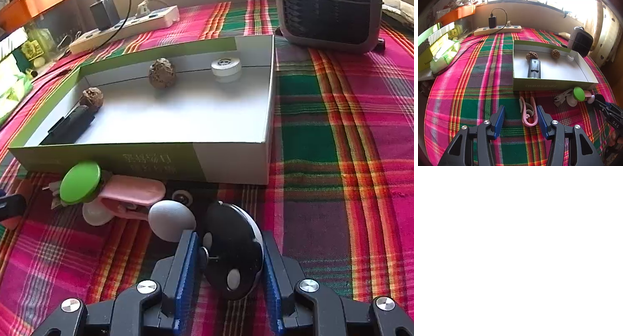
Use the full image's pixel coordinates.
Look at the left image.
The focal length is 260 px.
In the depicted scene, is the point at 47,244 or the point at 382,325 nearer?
the point at 382,325

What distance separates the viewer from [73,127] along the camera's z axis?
0.728 ft

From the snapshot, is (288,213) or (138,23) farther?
(138,23)

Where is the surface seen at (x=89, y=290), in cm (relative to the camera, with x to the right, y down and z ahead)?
(-7.2, 7.2, 13.0)

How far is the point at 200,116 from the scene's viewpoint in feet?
0.676

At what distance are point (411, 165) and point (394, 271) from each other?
0.256 ft

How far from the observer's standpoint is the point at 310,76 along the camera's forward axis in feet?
0.712

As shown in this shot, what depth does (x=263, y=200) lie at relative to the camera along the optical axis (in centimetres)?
14.5

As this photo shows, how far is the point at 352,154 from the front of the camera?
0.490ft

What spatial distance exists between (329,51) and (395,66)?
0.257ft

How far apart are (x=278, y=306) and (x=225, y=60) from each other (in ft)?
0.689

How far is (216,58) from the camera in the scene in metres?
0.243

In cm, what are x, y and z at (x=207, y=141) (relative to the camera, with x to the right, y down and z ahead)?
(0.0, -1.3, 13.0)

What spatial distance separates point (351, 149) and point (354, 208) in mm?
47

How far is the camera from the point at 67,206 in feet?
0.588

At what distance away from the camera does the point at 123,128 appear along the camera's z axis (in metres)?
0.222

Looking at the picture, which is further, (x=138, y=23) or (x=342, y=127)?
(x=138, y=23)
